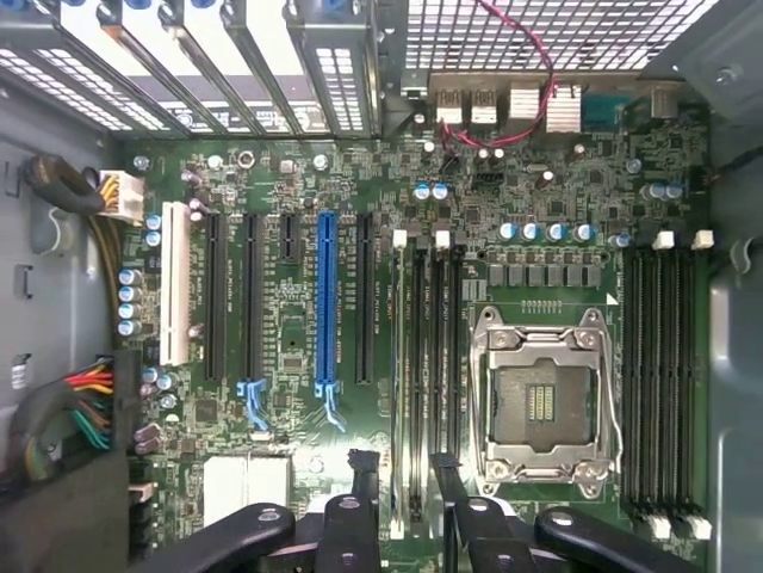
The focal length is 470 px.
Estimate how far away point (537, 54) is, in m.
0.206
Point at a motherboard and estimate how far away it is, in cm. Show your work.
Position in the image: (409, 297)
Edge pixels: (141, 352), (706, 334)
Apparent size = sqrt((706 - 141)^2 + (352 - 334)^2) = 565 px
Real size ≈ 30.8 cm
Distance from the camera = focal length * real size / apparent size = 470 * 30.8 / 565 = 25.6 cm
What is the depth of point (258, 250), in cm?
25.0
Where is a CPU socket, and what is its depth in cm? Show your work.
Position in the image: (541, 399)
Edge pixels: (544, 481), (545, 325)
Apparent size = sqrt((545 - 544)^2 + (481 - 325)^2) = 156 px
Real size ≈ 8.3 cm
Distance from the camera = focal length * real size / apparent size = 470 * 8.3 / 156 = 25.0 cm
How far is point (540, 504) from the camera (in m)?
0.253
